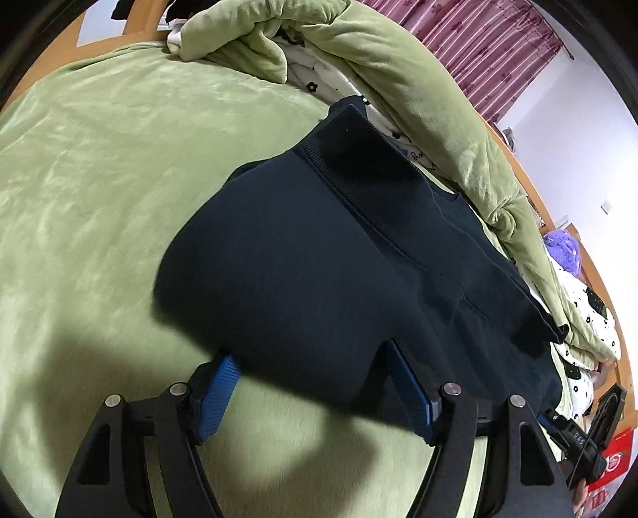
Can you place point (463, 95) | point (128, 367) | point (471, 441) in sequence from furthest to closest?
point (463, 95) > point (128, 367) > point (471, 441)

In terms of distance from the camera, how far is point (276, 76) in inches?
14.34

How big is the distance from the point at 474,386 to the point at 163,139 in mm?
347

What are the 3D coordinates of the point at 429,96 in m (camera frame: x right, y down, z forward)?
(0.221, -0.350, 0.339)

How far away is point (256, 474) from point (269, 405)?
1.36 inches

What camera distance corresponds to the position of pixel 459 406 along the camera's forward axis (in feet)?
0.20

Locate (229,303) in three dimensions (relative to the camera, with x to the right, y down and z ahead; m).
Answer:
(-0.036, 0.010, 0.097)

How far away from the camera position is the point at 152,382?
80 mm

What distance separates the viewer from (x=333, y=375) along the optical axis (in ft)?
0.35

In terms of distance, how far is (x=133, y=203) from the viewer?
11.6 cm

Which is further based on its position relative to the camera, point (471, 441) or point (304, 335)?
point (304, 335)

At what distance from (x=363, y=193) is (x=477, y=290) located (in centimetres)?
16.8

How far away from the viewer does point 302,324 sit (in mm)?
105

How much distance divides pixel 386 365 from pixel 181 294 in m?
0.10

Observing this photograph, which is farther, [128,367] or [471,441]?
[128,367]

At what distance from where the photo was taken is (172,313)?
99mm

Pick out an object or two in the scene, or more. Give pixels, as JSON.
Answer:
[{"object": "green bedspread", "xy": [88, 167]}, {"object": "dark folded garment", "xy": [319, 255]}]

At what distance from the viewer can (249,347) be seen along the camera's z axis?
0.328 ft
